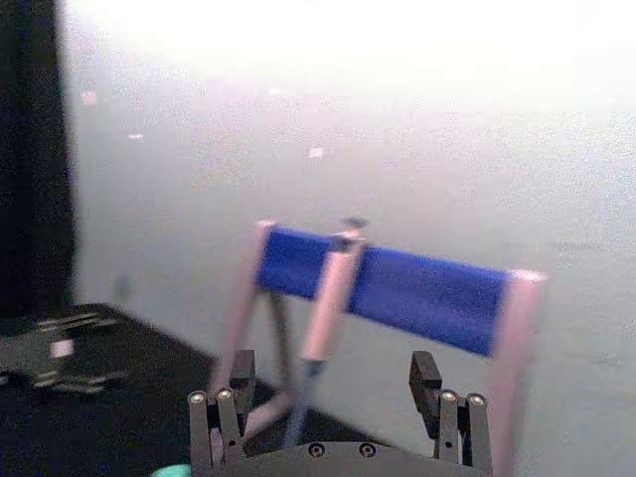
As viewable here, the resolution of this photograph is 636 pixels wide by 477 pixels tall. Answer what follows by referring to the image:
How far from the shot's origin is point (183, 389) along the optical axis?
1.898ft

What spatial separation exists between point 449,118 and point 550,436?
0.347 meters

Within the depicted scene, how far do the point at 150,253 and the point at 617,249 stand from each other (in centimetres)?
73.7

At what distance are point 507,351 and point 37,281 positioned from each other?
1.000 m

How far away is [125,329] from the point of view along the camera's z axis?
75.9 centimetres

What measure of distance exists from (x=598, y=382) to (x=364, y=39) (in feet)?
1.462

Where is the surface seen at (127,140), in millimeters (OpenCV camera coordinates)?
(-378, -198, 782)

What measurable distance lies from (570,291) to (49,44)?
1.092 m

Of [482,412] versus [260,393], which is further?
[260,393]

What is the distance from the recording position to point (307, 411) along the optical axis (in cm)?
55.4

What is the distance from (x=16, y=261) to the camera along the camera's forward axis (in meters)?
0.892

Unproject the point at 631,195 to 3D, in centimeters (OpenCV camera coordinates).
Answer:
(27.9, -3.8, 34.2)

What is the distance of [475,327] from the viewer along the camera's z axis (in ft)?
1.018

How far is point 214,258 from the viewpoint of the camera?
671mm

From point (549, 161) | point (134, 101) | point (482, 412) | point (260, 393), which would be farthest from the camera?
point (134, 101)

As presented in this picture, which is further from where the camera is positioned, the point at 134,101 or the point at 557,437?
the point at 134,101

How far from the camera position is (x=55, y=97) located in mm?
879

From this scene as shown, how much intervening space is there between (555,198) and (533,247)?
0.052 metres

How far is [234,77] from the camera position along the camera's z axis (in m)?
0.600

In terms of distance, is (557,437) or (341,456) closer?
(341,456)

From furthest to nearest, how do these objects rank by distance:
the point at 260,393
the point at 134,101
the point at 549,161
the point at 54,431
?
the point at 134,101 > the point at 260,393 > the point at 54,431 > the point at 549,161

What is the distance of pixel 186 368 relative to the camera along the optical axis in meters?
0.641

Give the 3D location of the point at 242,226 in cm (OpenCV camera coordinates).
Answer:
(-11.6, -2.0, 62.3)
